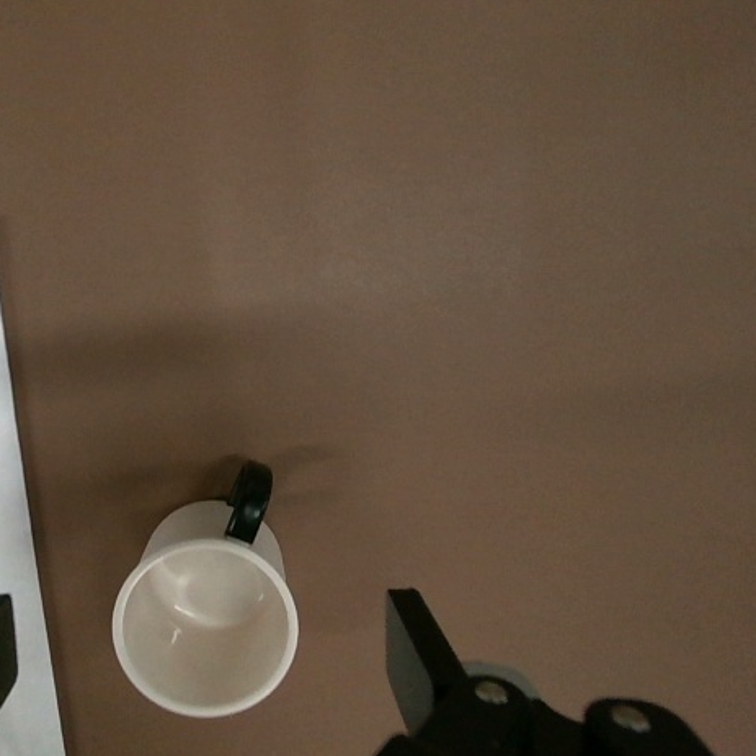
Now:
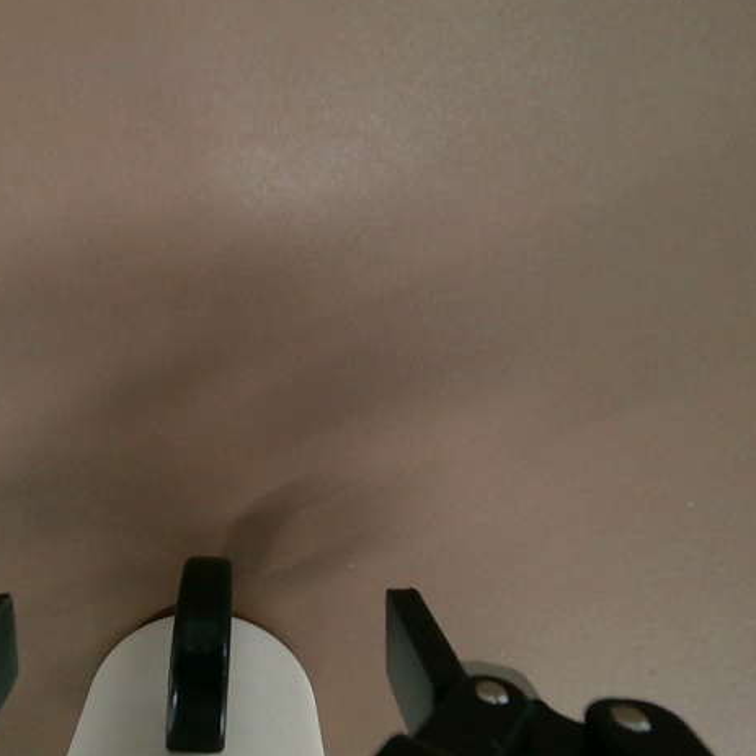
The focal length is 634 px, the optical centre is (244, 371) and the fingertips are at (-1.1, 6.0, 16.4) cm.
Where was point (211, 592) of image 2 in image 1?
[257, 489]
